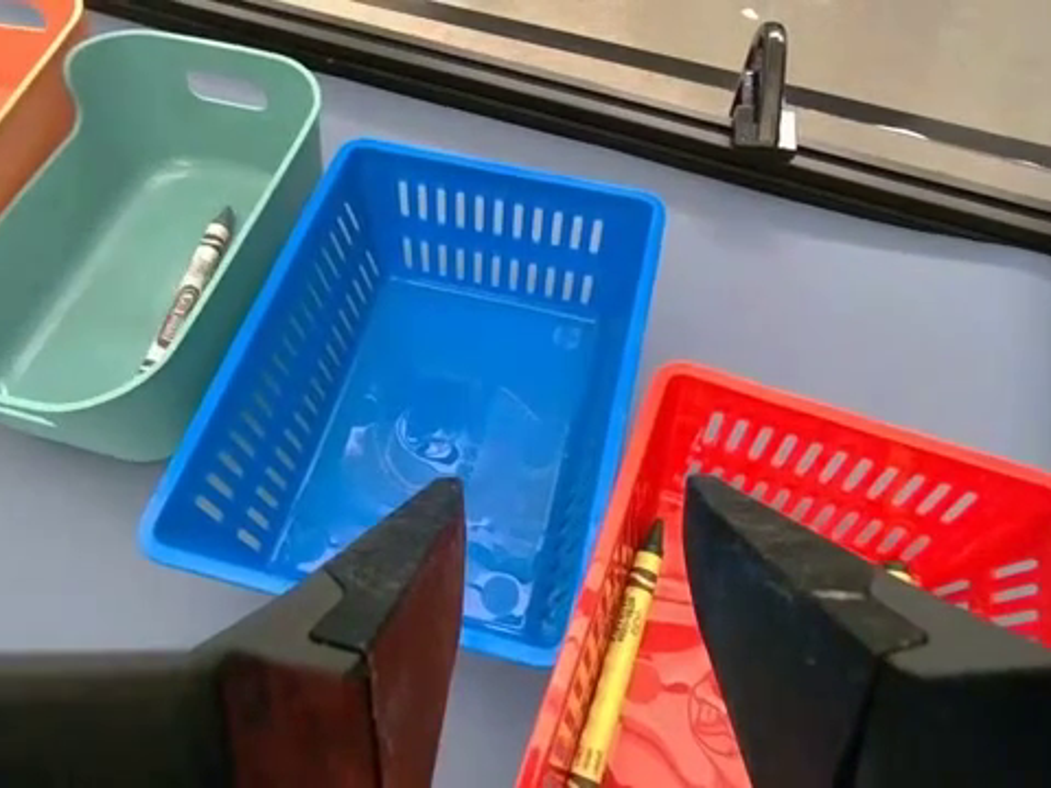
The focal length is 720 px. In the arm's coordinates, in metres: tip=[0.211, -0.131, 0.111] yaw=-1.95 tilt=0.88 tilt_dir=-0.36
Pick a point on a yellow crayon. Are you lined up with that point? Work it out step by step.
Yellow crayon: pixel (601, 721)
Where the gripper would land if lowered vertically: (568, 610)
Error right in the image ≈ 0.010 m
Error up in the image ≈ -0.020 m
Image right, in the arm's axes = (cos(yaw), sin(yaw)) = (cos(-1.95), sin(-1.95)) = (-0.370, -0.929)
Image up, in the arm's axes = (-sin(yaw), cos(yaw)) = (0.929, -0.370)
Move = error right · image right + error up · image up = 0.010 · (-0.370, -0.929) + (-0.020) · (0.929, -0.370) = (-0.022, -0.002) m
New position = tip + move = (0.211, -0.131) + (-0.022, -0.002) = (0.189, -0.133) m
Distance to move = √((-0.022)² + (-0.002)²) = 0.022 m
Lined up (within 0.02 m)? 0.022 ≥ 0.02, so no
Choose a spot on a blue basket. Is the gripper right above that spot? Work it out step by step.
Blue basket: pixel (432, 360)
Where the gripper would land if lowered vertically: (568, 610)
Error right in the image ≈ -0.044 m
Error up in the image ≈ 0.103 m
Image right, in the arm's axes = (cos(yaw), sin(yaw)) = (cos(-1.95), sin(-1.95)) = (-0.370, -0.929)
Image up, in the arm's axes = (-sin(yaw), cos(yaw)) = (0.929, -0.370)
Move = error right · image right + error up · image up = -0.044 · (-0.370, -0.929) + 0.103 · (0.929, -0.370) = (0.112, 0.003) m
New position = tip + move = (0.211, -0.131) + (0.112, 0.003) = (0.323, -0.128) m
Distance to move = √(0.112² + 0.003²) = 0.112 m
Lined up (within 0.02 m)? 0.112 ≥ 0.02, so no
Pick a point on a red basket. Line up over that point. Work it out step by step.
Red basket: pixel (918, 502)
Where the gripper would land if lowered vertically: (568, 610)
Error right in the image ≈ 0.103 m
Error up in the image ≈ 0.034 m
Image right, in the arm's axes = (cos(yaw), sin(yaw)) = (cos(-1.95), sin(-1.95)) = (-0.370, -0.929)
Image up, in the arm's axes = (-sin(yaw), cos(yaw)) = (0.929, -0.370)
Move = error right · image right + error up · image up = 0.103 · (-0.370, -0.929) + 0.034 · (0.929, -0.370) = (-0.007, -0.108) m
New position = tip + move = (0.211, -0.131) + (-0.007, -0.108) = (0.204, -0.239) m
Distance to move = √((-0.007)² + (-0.108)²) = 0.108 m
Already lined up (within 0.02 m)? 0.108 ≥ 0.02, so no
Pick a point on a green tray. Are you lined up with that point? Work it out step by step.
Green tray: pixel (193, 141)
Where the gripper would land if lowered vertically: (568, 610)
Error right in the image ≈ -0.147 m
Error up in the image ≈ 0.200 m
Image right, in the arm's axes = (cos(yaw), sin(yaw)) = (cos(-1.95), sin(-1.95)) = (-0.370, -0.929)
Image up, in the arm's axes = (-sin(yaw), cos(yaw)) = (0.929, -0.370)
Move = error right · image right + error up · image up = -0.147 · (-0.370, -0.929) + 0.200 · (0.929, -0.370) = (0.240, 0.063) m
New position = tip + move = (0.211, -0.131) + (0.240, 0.063) = (0.451, -0.068) m
Distance to move = √(0.240² + 0.063²) = 0.248 m
Lined up (within 0.02 m)? 0.248 ≥ 0.02, so no
